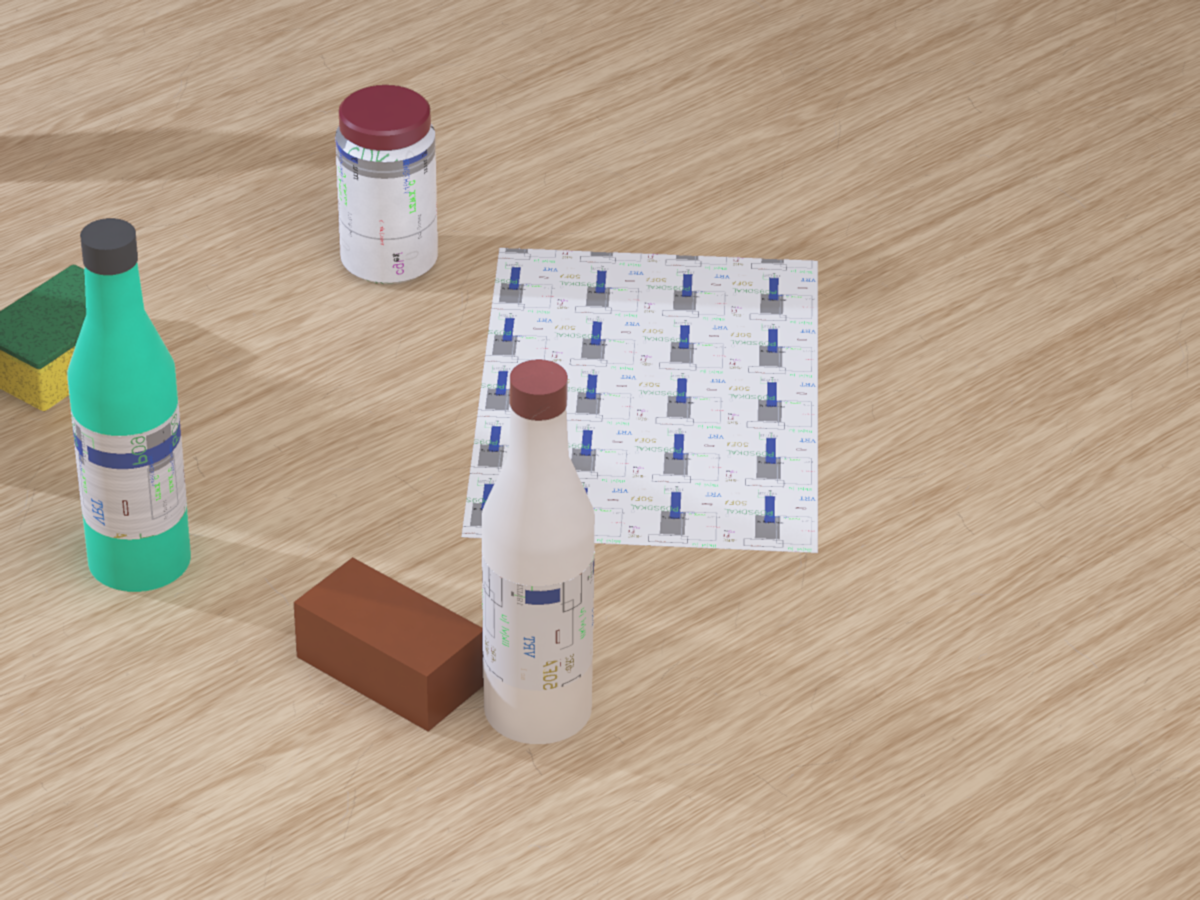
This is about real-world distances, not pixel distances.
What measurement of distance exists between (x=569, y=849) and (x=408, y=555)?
25.7 centimetres

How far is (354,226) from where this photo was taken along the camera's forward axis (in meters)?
2.114

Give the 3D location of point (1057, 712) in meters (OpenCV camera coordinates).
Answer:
(0.255, 0.146, 1.832)

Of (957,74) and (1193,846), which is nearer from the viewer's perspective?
(1193,846)

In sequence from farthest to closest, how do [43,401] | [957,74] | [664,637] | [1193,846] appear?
[957,74] > [43,401] > [664,637] > [1193,846]

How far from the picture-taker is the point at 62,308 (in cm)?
205.0

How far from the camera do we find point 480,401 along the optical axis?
6.709 ft

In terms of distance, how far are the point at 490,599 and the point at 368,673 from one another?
0.103 metres

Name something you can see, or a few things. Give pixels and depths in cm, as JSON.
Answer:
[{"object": "block", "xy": [389, 643], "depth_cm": 180.7}, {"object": "bottle", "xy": [126, 424], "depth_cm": 182.4}]

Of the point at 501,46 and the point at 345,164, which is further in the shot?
the point at 501,46

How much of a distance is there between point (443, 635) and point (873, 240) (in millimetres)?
520

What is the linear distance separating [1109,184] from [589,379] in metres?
0.420

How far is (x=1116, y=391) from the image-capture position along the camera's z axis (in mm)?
2062

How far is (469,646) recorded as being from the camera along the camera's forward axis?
1.811m

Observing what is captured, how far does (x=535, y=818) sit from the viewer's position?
5.779 ft

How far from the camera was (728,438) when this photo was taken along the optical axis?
6.625 feet

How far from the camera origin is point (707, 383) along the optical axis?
206.2cm

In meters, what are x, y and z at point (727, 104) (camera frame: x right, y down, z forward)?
(0.090, -0.243, 2.316)
